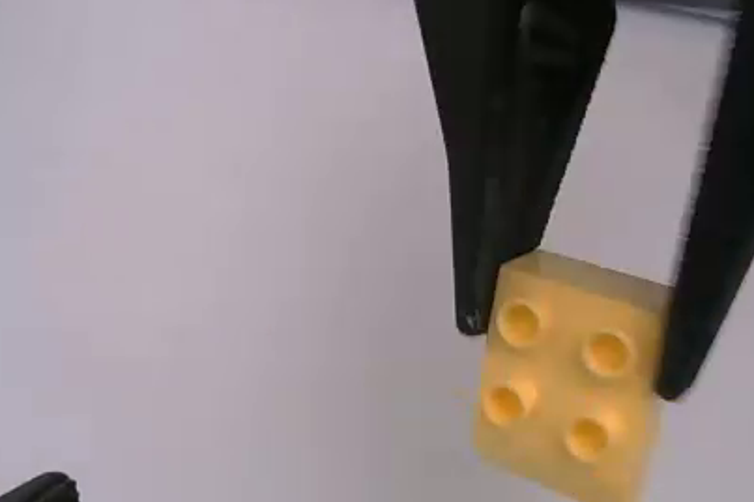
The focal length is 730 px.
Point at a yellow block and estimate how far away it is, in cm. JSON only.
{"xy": [573, 379], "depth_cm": 12.5}
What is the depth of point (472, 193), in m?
0.125
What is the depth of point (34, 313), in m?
0.357
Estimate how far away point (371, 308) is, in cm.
36.8
